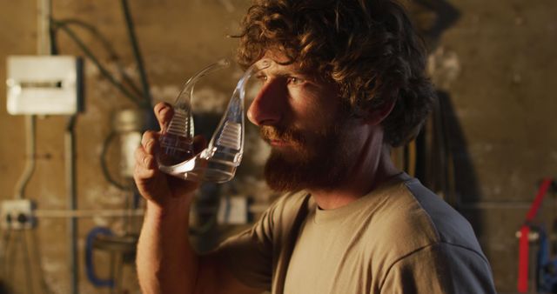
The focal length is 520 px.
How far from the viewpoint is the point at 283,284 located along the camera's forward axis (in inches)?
43.6

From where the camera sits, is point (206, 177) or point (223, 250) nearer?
point (206, 177)

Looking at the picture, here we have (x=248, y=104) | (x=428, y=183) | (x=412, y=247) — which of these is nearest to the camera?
(x=412, y=247)

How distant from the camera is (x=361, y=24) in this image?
3.25 ft

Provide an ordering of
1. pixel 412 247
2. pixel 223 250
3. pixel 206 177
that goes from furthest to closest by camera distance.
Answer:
pixel 223 250 → pixel 206 177 → pixel 412 247

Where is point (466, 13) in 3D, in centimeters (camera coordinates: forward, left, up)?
(246, -89, 63)

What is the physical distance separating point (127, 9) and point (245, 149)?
88 cm

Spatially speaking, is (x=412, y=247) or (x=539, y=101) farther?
(x=539, y=101)

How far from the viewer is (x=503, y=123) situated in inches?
97.4

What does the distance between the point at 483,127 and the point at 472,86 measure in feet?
0.67

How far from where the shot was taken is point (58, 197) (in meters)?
2.51

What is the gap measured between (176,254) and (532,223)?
6.33 ft

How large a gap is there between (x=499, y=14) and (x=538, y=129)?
575mm

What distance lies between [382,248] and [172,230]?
529mm

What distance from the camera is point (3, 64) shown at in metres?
2.51

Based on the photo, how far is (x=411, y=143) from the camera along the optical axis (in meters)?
1.44

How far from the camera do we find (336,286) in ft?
2.88

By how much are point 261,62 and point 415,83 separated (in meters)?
0.33

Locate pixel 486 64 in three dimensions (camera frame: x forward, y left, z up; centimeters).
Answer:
(246, -99, 39)

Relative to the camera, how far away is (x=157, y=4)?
2504 mm

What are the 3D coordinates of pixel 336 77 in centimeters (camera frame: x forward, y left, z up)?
(100, -11, 13)

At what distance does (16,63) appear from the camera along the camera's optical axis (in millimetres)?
2416

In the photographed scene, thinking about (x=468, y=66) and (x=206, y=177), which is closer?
(x=206, y=177)
